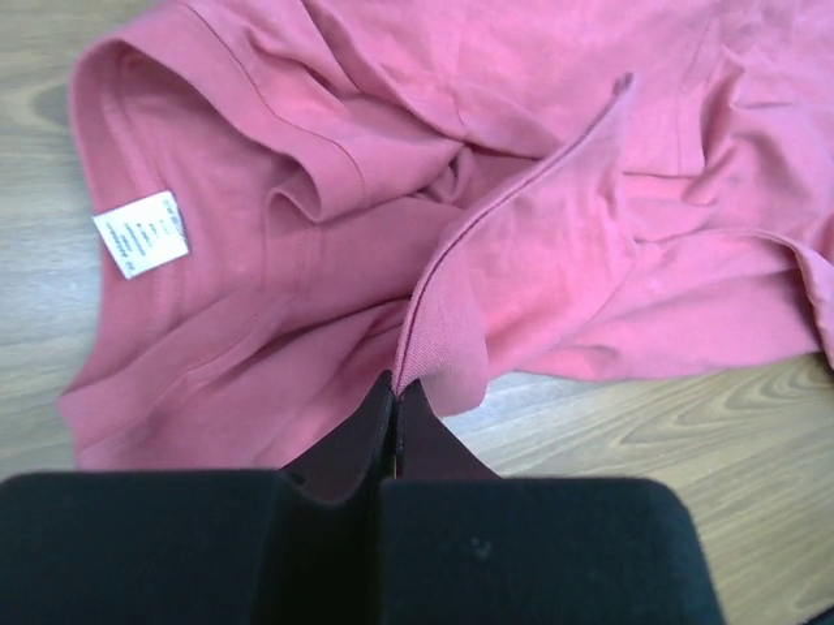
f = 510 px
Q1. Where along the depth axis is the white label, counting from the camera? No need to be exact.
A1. 8 inches

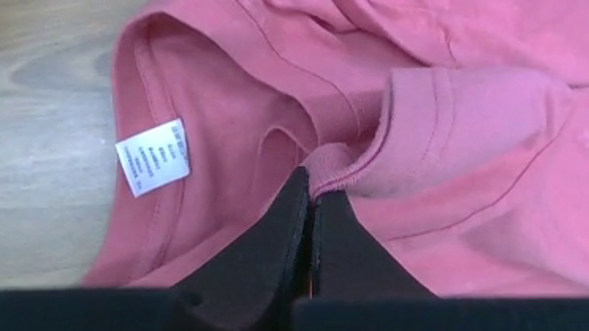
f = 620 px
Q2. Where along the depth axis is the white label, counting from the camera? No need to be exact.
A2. 11 inches

